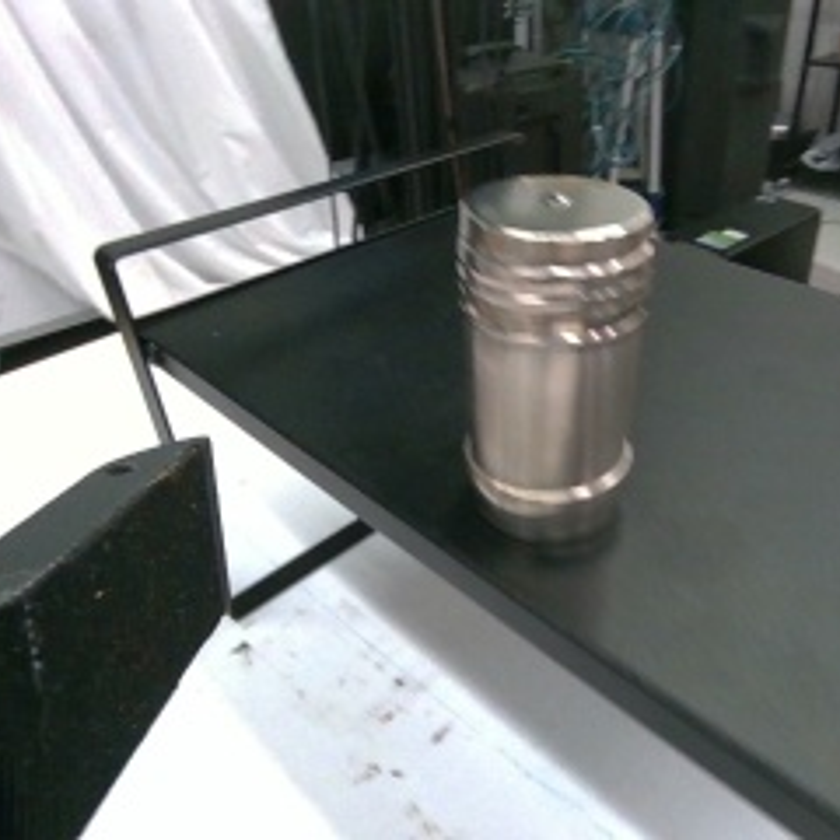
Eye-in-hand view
Q1. What depth would a depth sensor at the camera report for the stainless steel canister?
A1. 5.8 inches

Q2. Along its longest axis, how long is the stainless steel canister?
A2. 3.4 inches

Q3. I'm curious how wide the stainless steel canister is.
A3. 1.4 inches

